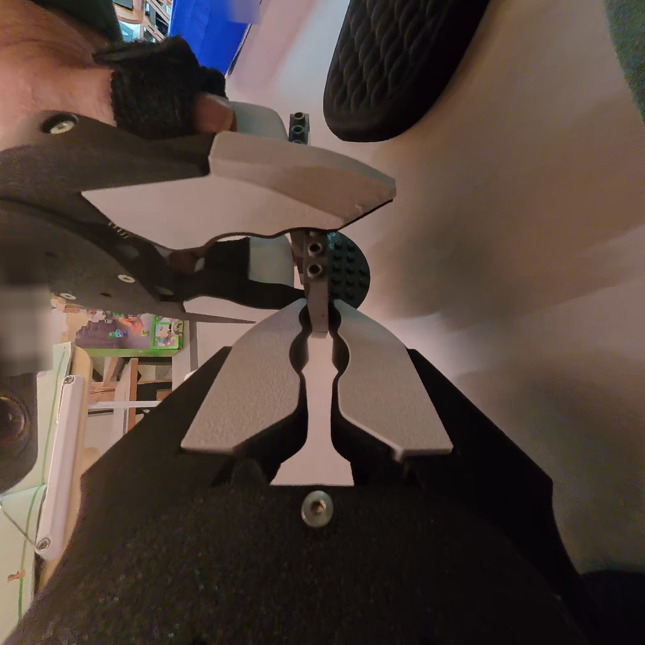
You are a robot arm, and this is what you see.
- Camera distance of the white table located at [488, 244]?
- The white table located at [488, 244] sits about 14 cm away.
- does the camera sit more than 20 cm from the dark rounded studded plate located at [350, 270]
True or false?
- false
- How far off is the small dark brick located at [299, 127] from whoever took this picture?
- 10 cm or so.
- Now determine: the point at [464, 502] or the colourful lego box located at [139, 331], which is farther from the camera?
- Farther: the colourful lego box located at [139, 331]
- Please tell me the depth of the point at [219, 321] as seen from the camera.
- The point at [219, 321] sits about 16 cm away.
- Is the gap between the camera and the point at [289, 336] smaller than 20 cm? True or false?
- true
